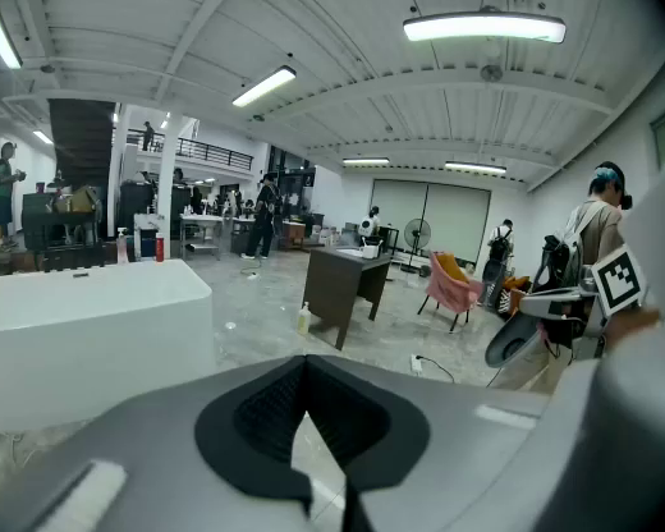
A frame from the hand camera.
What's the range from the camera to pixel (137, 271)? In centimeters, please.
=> approx. 84.2 centimeters
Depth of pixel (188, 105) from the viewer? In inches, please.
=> approx. 84.8 inches
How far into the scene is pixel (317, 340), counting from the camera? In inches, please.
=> approx. 62.6 inches
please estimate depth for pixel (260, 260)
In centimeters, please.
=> approx. 376.1 centimeters
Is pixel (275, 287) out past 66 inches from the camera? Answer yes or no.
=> yes
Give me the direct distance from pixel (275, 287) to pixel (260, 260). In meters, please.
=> approx. 1.437 meters
